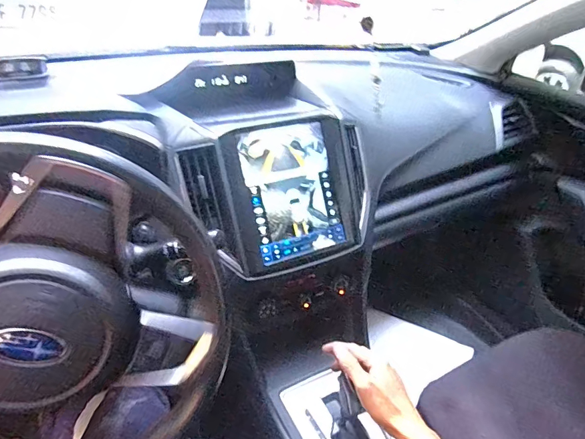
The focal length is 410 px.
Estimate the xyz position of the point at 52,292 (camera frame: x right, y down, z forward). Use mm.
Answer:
(-206, 63, 349)

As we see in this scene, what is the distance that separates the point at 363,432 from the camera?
25.36 inches

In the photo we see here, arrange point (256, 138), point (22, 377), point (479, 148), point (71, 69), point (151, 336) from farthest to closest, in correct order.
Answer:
point (479, 148)
point (71, 69)
point (256, 138)
point (151, 336)
point (22, 377)

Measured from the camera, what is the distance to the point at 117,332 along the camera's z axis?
398 mm

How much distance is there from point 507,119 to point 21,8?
2.38 m

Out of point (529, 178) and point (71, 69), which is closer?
point (71, 69)

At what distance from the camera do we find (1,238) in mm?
351

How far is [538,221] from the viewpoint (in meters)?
1.09

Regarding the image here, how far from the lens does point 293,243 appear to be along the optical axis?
2.091ft

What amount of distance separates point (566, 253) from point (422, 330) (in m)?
0.46

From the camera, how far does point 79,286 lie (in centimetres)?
36.0

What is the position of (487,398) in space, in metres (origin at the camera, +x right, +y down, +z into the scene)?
(0.365, 0.336, 0.772)

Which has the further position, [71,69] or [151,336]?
[71,69]

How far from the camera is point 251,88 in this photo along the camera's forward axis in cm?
85.0

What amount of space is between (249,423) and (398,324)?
2.505ft

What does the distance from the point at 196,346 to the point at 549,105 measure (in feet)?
3.34

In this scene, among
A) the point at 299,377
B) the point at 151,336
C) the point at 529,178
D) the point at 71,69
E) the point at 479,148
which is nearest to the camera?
the point at 151,336

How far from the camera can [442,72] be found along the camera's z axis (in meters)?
1.07

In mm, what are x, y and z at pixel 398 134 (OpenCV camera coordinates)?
(205, -165, 792)

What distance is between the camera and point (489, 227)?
3.929 feet

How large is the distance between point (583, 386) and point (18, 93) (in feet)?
3.99

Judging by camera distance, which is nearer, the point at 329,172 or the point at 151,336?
the point at 151,336

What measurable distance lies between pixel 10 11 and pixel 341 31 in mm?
1794
